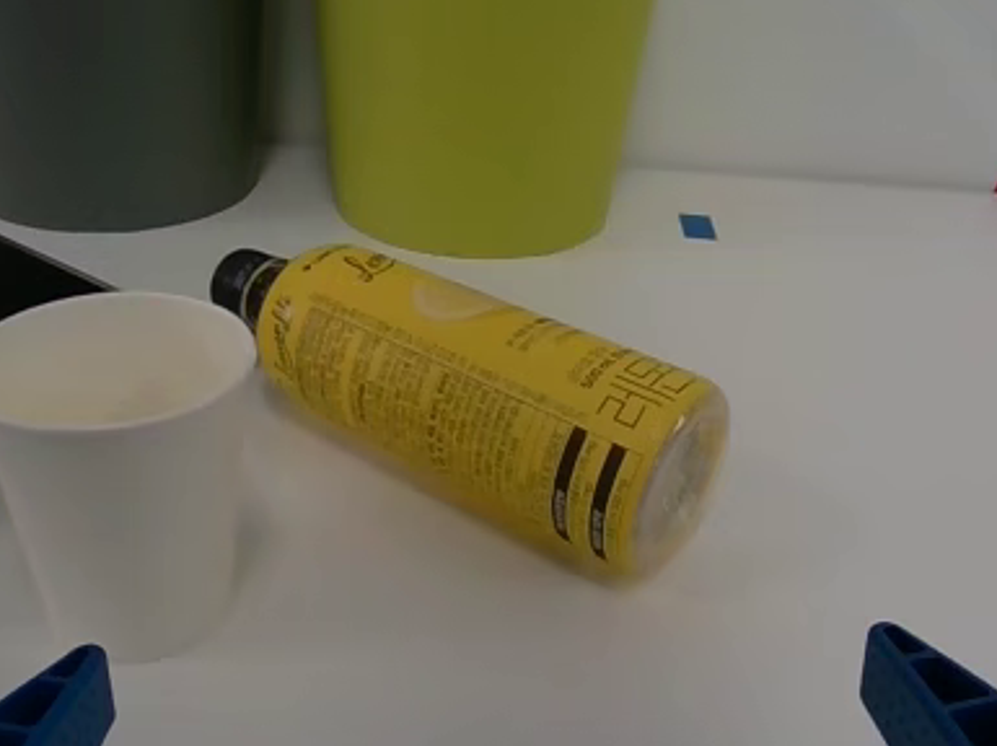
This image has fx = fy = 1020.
Tell me how wide the yellow bottle at (x=596, y=457) is. Give it in centimeters. -> 6.5
Width of the white paper cup at (x=117, y=457) please. Give it in centimeters. -> 6.1
What's the distance to the white paper cup at (x=117, y=457) from the camera position, in centimeters? -> 23.4
Need the white paper cup at (x=117, y=457)'s length. Give it in centimeters. -> 9.9
How much distance lies between the yellow bottle at (x=596, y=457) and the white paper cup at (x=117, y=457), point to point, in centimeters? -> 12.9
